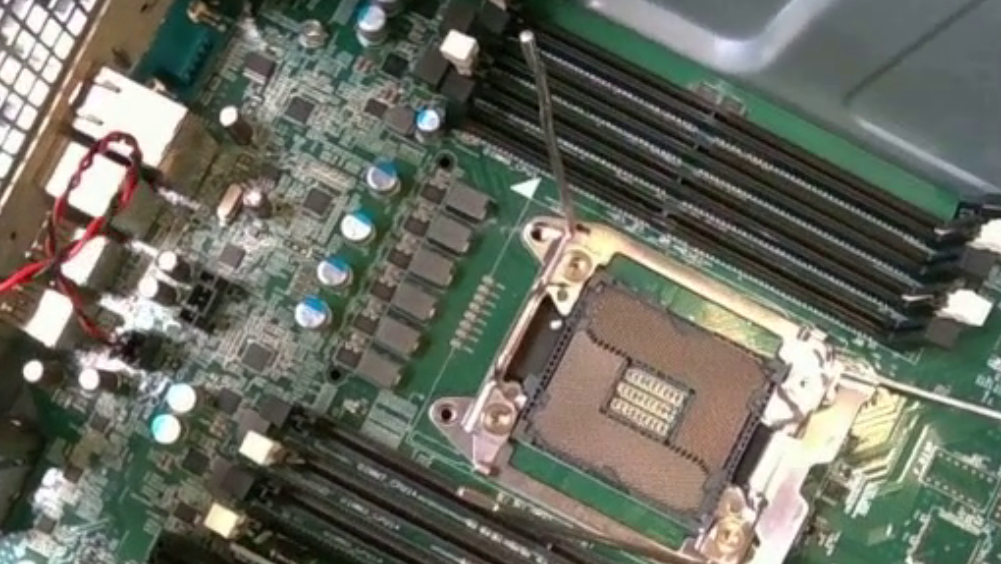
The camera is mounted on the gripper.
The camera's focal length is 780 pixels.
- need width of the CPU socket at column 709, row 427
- 3.4 inches
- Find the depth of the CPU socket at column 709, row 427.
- 8.3 inches
